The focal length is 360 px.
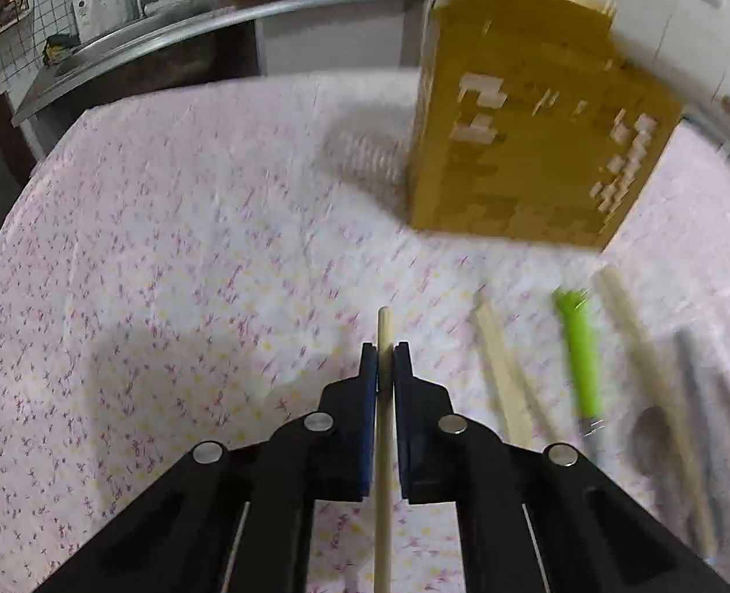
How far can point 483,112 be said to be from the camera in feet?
0.506

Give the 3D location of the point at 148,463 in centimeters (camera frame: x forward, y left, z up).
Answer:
(14.2, 11.0, -8.6)

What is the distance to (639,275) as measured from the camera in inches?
8.55

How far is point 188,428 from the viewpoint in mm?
154

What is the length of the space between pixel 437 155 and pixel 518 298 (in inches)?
3.86

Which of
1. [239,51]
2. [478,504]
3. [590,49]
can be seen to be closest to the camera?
[478,504]

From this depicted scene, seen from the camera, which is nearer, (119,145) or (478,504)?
(478,504)

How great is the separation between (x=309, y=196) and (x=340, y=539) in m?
0.210

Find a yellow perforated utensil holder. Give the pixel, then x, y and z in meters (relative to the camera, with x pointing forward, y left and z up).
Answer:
(523, 130), at (0.159, -0.083, 0.086)

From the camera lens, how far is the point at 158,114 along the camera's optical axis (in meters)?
0.313

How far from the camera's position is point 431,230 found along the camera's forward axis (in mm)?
227

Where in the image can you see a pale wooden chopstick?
(383, 465)

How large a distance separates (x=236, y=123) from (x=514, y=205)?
0.257 meters

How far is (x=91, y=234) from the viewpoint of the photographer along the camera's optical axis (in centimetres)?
21.6

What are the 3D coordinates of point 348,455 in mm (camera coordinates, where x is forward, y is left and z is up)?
(72, 4, -35)

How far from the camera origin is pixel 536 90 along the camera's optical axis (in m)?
0.139

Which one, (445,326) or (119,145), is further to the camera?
(119,145)

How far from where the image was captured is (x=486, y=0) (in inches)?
6.06

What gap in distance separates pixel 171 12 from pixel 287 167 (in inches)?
39.23

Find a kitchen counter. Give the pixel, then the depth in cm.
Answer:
(200, 21), 55.6 cm
